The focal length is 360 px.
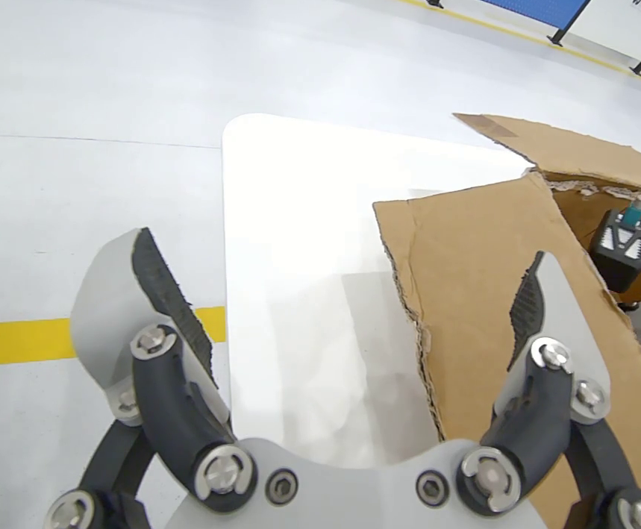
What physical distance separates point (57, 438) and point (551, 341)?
0.966 metres

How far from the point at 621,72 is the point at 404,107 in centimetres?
361.5

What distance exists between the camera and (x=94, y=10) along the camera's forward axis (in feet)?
4.734

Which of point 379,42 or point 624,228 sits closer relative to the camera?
point 624,228

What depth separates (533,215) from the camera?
217mm

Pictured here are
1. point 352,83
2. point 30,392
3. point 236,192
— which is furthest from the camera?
point 352,83

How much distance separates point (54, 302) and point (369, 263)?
884mm

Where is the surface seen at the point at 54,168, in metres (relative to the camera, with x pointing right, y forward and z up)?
(-0.777, 1.062, 0.280)

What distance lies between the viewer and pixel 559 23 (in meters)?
2.918

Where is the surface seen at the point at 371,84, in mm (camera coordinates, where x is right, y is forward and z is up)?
(261, 1755, 923)

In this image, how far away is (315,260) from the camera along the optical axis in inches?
13.22

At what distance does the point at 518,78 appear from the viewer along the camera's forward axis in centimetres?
242.5

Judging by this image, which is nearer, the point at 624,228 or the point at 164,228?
the point at 624,228

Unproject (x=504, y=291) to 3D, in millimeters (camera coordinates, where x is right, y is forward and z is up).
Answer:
(105, 197, -16)

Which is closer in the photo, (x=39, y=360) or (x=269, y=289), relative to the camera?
(x=269, y=289)

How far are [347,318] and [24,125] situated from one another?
130.9cm

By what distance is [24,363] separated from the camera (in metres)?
0.819

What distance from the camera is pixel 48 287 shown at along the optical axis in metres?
0.911

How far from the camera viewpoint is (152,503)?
0.660 m

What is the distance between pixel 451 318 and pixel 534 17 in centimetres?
392.0

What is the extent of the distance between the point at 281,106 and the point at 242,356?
1.407 m

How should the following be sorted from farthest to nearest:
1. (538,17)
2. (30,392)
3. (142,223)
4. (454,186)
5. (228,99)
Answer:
1. (538,17)
2. (228,99)
3. (142,223)
4. (30,392)
5. (454,186)

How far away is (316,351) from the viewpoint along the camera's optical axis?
0.292 meters
